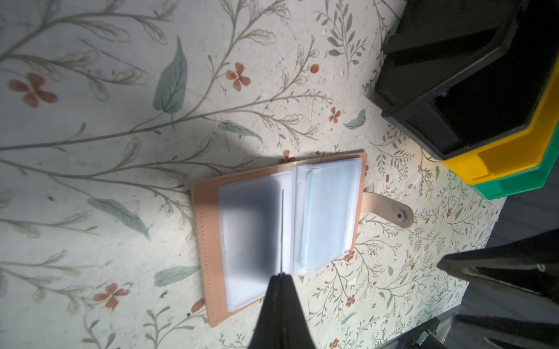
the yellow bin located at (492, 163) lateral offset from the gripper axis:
right: 11.3 inches
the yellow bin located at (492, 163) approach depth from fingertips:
7.1 inches
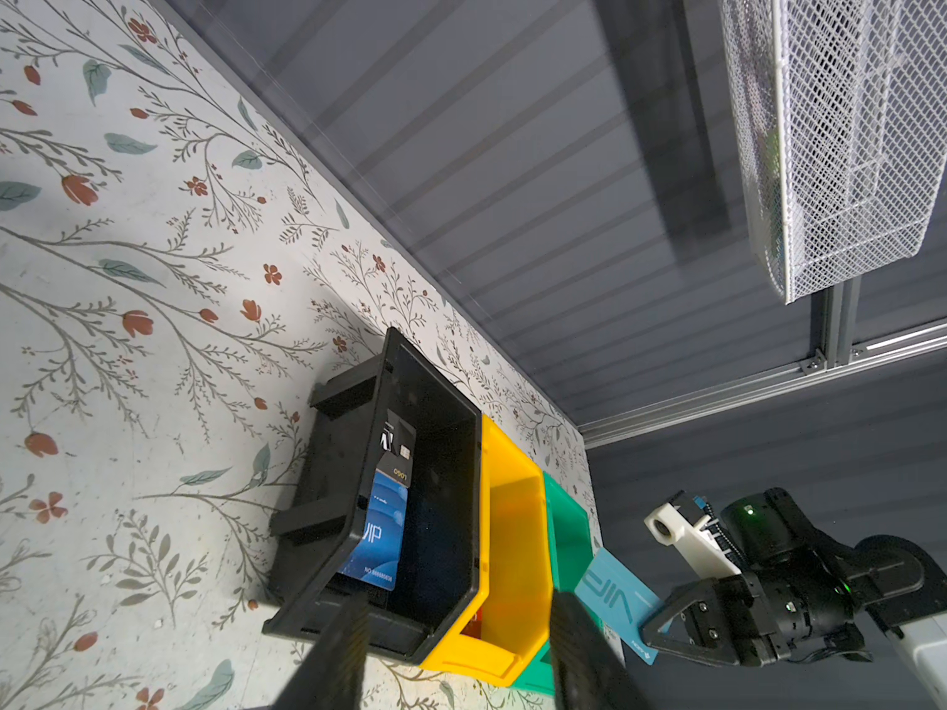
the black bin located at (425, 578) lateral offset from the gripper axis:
left: 0.9 inches
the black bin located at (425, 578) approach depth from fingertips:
5.9 inches
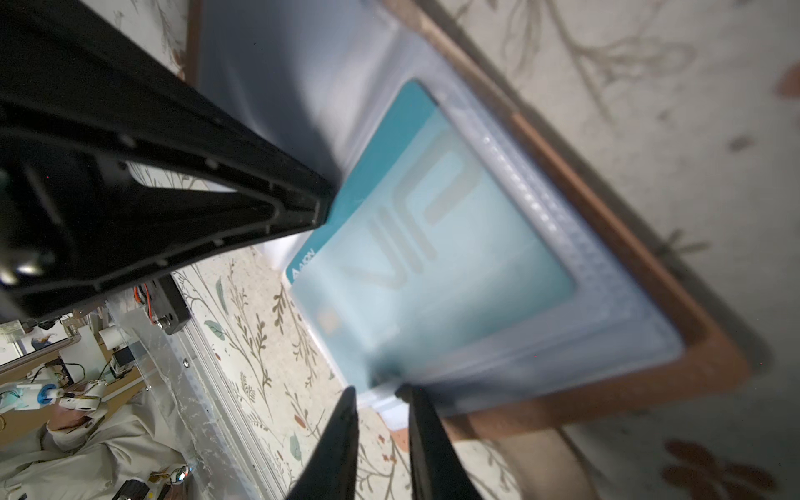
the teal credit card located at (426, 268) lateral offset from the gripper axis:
right: 0.4 inches
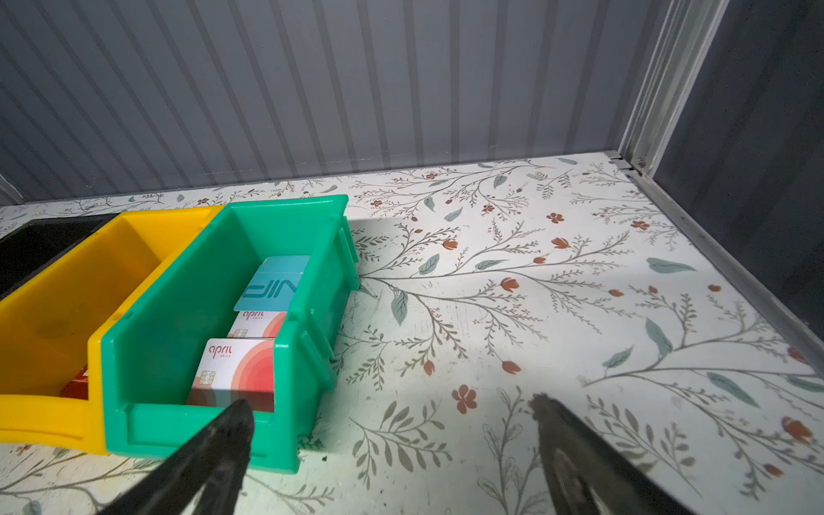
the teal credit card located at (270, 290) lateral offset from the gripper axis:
left: 4.6 inches
